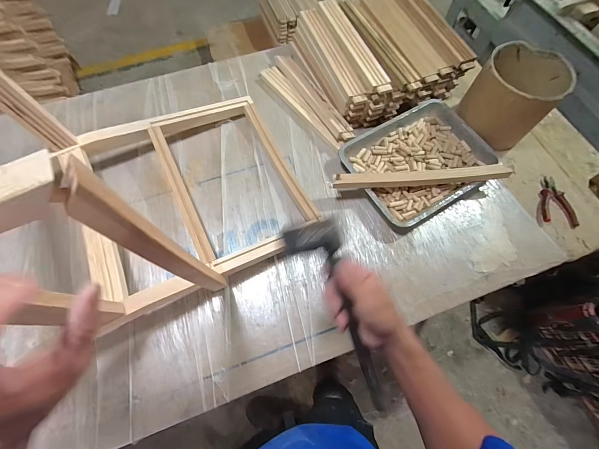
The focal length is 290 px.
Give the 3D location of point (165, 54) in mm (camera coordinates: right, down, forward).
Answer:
(-963, -1222, 2080)

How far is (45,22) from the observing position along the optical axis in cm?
167.9

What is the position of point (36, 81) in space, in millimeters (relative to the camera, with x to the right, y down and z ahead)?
(-1322, -719, 1456)

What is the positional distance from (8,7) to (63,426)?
2062mm

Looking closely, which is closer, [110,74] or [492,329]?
[492,329]

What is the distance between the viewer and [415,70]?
0.817 meters

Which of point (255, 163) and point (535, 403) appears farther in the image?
point (535, 403)

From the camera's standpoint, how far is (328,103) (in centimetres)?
88.2

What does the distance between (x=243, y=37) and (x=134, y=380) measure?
2145 mm

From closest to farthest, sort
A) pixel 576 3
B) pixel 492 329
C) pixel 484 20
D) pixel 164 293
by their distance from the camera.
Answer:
pixel 164 293 → pixel 576 3 → pixel 484 20 → pixel 492 329

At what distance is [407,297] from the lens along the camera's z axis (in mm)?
709

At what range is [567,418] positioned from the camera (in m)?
1.221

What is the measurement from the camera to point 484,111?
788mm

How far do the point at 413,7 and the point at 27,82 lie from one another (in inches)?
69.95

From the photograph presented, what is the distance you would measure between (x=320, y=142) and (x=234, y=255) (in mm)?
432

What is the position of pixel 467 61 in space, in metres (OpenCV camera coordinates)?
(0.467, -0.452, 0.804)

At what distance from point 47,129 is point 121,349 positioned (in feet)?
1.754

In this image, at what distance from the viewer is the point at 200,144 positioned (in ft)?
2.839

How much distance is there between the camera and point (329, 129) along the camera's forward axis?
83.8 centimetres

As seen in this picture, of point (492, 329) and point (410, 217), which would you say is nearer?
point (410, 217)

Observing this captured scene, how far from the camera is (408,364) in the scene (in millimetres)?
382

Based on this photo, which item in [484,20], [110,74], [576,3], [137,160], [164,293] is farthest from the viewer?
[110,74]

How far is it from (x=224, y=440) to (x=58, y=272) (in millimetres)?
1005
